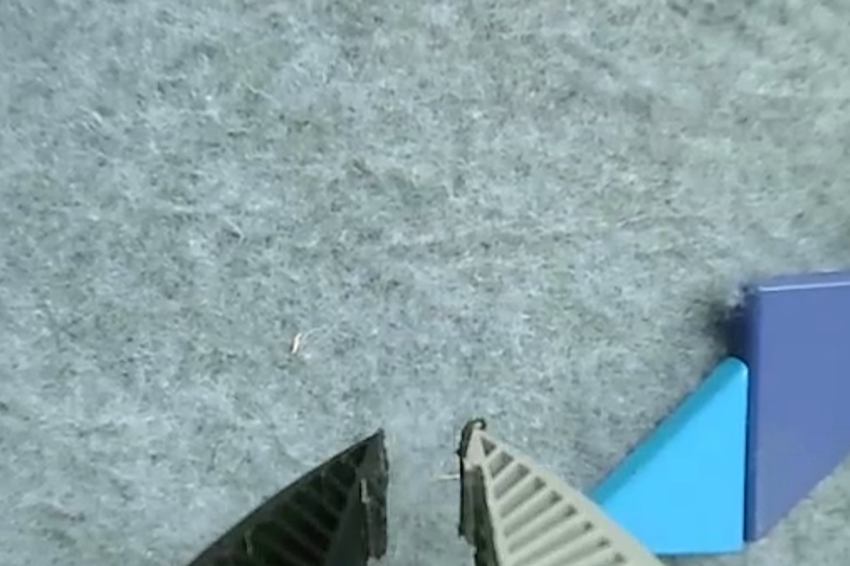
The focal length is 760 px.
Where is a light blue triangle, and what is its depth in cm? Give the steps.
Pixel: (679, 481)
Endpoints: (661, 423), (743, 507)
Size in the image = √((743 − 661)² + (507 − 423)²) = 117 px
True size ≈ 2.0 cm
Distance = focal length × true size ÷ size in the image = 760 × 2.0 ÷ 117 = 13.0 cm
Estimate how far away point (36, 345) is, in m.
0.138
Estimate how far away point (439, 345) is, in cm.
13.7
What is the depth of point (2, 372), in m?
0.140
